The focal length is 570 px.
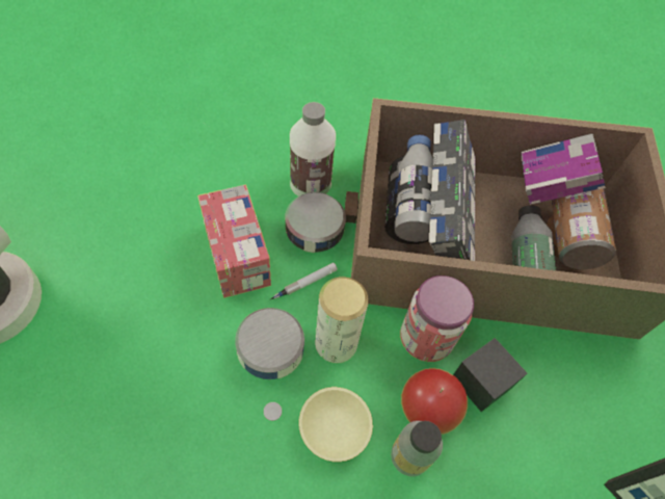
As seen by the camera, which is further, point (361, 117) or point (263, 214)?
point (361, 117)

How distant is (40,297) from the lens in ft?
2.39

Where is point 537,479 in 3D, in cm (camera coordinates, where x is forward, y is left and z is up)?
(65.8, -23.2, -26.1)

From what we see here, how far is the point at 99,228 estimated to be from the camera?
0.80 metres

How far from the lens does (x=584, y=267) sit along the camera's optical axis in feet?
2.53

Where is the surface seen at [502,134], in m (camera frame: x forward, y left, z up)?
(0.817, -0.239, 0.163)

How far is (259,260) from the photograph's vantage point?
27.64 inches

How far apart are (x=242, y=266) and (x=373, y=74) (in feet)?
1.58

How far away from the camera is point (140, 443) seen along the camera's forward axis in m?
0.65

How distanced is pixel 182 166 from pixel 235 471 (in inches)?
18.12

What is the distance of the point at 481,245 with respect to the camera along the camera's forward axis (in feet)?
2.69

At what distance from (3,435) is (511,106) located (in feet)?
2.92

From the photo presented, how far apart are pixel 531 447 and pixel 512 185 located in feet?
1.28

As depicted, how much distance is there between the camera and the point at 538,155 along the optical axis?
0.80 meters

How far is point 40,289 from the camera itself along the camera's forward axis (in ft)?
2.40

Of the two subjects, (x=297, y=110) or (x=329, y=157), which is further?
(x=297, y=110)
